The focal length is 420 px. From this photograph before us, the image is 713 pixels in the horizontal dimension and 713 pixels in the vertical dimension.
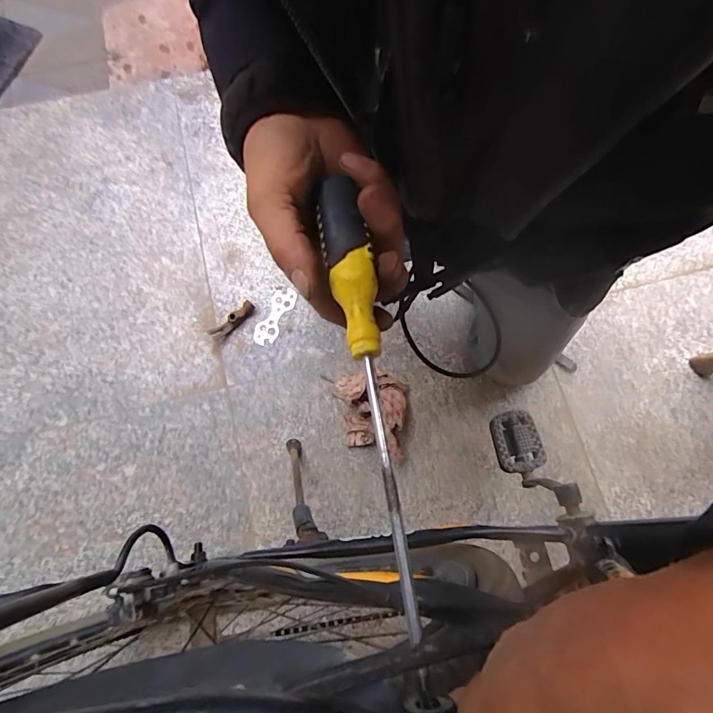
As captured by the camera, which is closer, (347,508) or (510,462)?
(510,462)

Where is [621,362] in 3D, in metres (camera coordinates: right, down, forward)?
(0.521, 0.012, 0.818)

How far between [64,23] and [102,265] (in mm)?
796

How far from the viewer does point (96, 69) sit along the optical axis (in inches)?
43.73

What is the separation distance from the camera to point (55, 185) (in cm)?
90.7

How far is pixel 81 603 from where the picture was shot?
27.23 inches

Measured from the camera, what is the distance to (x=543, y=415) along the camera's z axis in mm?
797

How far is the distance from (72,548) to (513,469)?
0.752 meters

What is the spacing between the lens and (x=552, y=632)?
11.6 cm

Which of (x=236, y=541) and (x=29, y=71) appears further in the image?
(x=29, y=71)

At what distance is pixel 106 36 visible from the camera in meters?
1.142

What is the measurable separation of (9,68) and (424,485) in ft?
4.908

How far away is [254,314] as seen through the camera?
33.20 inches

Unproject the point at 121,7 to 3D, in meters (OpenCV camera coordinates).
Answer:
(-0.655, -0.976, 1.166)

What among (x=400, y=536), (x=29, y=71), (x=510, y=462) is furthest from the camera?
(x=29, y=71)

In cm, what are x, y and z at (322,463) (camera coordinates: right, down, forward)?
(-6.1, 19.6, 77.2)

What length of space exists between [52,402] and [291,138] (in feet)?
2.649

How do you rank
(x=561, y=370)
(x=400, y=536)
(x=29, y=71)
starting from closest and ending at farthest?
1. (x=400, y=536)
2. (x=561, y=370)
3. (x=29, y=71)

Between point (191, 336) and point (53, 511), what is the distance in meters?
0.381

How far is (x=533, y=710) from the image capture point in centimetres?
10.3

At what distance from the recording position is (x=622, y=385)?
31.76 inches

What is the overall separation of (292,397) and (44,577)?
51.1 centimetres

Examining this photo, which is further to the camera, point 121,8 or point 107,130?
point 121,8
